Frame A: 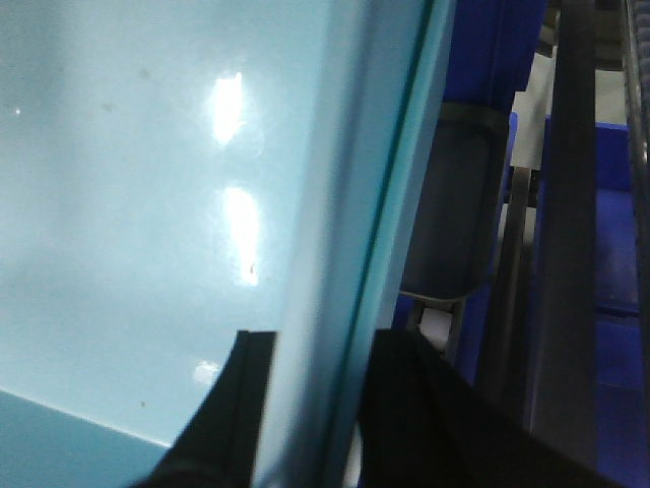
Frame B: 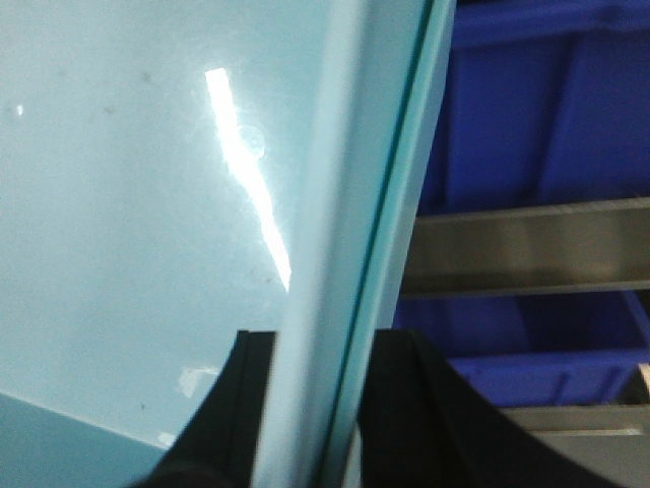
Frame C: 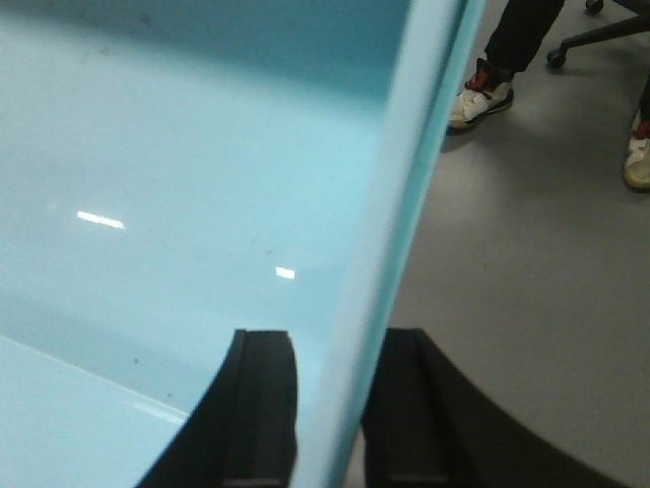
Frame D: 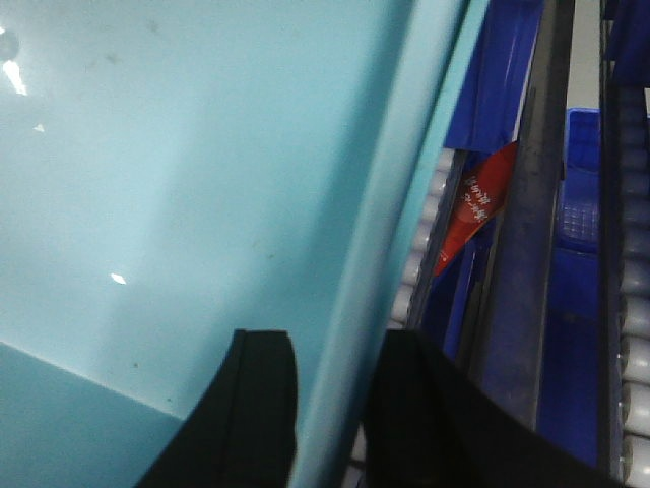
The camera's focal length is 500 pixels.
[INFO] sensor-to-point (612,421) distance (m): 0.32
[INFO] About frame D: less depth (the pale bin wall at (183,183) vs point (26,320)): pale bin wall at (183,183)
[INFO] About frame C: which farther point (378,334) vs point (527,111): point (527,111)
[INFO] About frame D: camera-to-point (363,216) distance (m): 0.11
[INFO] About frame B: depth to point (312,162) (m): 0.08
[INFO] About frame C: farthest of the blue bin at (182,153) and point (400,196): blue bin at (182,153)
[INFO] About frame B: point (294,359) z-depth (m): 0.07
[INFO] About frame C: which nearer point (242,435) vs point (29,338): point (242,435)
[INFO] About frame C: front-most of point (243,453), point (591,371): point (243,453)
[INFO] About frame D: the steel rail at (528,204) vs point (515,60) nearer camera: steel rail at (528,204)
